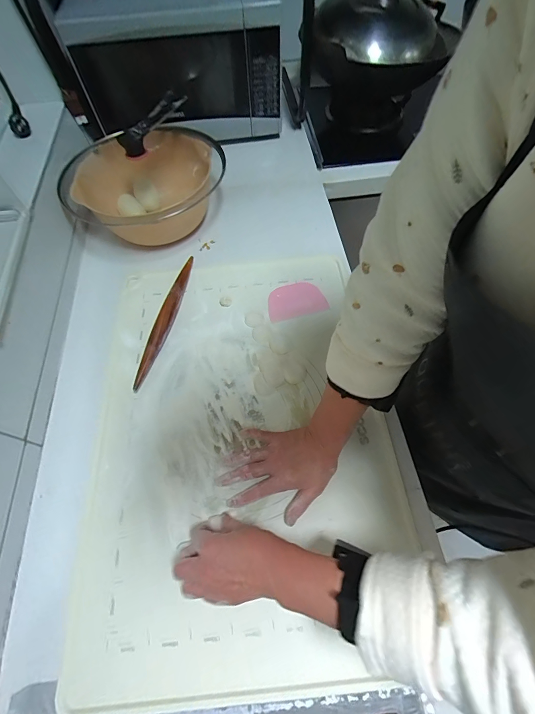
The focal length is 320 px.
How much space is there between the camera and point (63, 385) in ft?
1.662

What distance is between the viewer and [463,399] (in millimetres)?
316

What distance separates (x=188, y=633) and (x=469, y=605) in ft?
1.059

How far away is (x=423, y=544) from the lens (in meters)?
0.406

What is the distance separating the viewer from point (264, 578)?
0.315 metres

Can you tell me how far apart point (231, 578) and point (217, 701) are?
0.153 m

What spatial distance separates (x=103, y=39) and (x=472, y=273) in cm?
80.7

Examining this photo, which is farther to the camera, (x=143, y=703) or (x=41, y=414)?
(x=41, y=414)

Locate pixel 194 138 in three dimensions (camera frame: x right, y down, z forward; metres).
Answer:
(-0.150, -0.451, 0.655)

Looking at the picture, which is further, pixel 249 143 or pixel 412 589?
pixel 249 143

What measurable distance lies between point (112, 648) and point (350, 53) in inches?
45.30

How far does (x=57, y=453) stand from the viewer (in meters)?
0.479

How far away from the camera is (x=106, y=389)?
507mm

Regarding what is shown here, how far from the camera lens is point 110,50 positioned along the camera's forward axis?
61.8cm

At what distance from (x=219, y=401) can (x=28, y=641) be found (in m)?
0.368

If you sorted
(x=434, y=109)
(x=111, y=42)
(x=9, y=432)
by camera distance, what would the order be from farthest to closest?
(x=111, y=42) → (x=9, y=432) → (x=434, y=109)

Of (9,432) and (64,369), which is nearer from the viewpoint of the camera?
(9,432)

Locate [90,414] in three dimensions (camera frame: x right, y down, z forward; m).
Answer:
(-0.273, 0.089, 0.489)

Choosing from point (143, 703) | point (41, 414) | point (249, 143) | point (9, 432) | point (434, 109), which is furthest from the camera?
point (249, 143)

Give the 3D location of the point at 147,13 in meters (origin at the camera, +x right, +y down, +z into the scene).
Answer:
(-0.207, -0.591, 0.545)

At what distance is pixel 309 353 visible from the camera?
0.544 metres

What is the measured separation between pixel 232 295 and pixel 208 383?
0.184 meters

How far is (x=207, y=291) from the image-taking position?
2.020ft
